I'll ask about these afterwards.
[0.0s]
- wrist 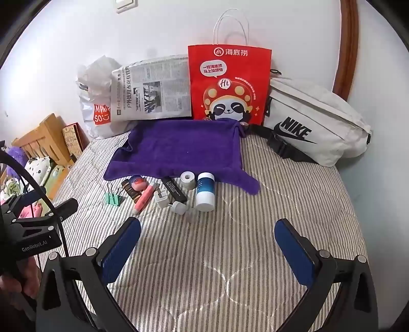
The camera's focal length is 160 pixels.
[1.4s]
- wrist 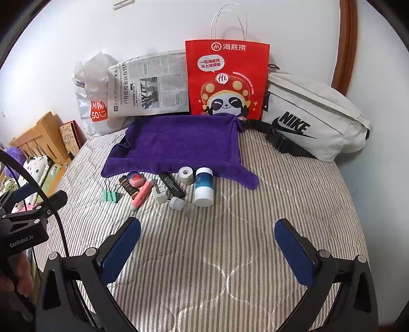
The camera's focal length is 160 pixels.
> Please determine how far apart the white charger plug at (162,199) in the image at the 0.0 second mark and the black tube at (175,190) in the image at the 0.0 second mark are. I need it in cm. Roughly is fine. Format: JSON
{"answer_cm": 4}
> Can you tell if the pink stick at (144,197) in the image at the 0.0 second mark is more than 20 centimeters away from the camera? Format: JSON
{"answer": true}
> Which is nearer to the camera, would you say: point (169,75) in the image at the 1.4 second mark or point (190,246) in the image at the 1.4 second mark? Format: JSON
{"answer": "point (190,246) in the image at the 1.4 second mark"}
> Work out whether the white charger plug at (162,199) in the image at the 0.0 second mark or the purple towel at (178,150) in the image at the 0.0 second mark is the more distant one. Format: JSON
{"answer": "purple towel"}
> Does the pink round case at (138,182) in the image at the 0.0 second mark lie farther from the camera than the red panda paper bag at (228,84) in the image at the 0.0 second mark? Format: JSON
{"answer": false}
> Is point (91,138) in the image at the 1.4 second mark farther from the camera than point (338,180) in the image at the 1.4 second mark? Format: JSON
{"answer": true}
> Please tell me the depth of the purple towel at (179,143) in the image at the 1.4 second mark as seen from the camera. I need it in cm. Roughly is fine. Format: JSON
{"answer_cm": 43}
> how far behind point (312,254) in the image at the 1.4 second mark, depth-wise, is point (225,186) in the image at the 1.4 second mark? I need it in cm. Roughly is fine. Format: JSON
{"answer_cm": 28}
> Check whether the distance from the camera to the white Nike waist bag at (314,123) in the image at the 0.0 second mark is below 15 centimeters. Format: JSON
{"answer": false}
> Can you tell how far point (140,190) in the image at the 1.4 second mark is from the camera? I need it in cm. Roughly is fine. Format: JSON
{"answer_cm": 32}
